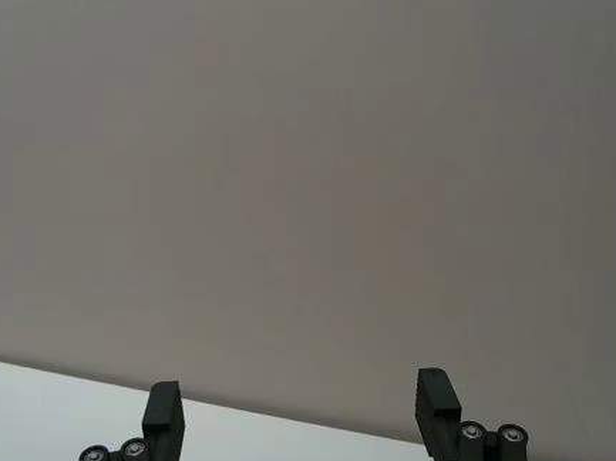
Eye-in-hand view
farther from camera: pixel (x=393, y=130) or pixel (x=27, y=419)?
Answer: Between pixel (x=393, y=130) and pixel (x=27, y=419), the more distant from the lens is pixel (x=27, y=419).
I'd like to know how much farther pixel (x=49, y=364) is than pixel (x=593, y=340) from where the camera is.
Answer: The front-to-back separation from pixel (x=593, y=340) back to pixel (x=49, y=364) is 3.5 inches.
How far does the camera sit from pixel (x=269, y=168)?
Answer: The range from the camera to pixel (x=269, y=168) is 14.9 inches.
what depth is pixel (x=441, y=403) at
Answer: Judging by eye, pixel (x=441, y=403) is 6.0 inches from the camera.
How far does the camera sit from pixel (x=63, y=242)?
Answer: The camera is separated from pixel (x=63, y=242) by 17.0 inches.
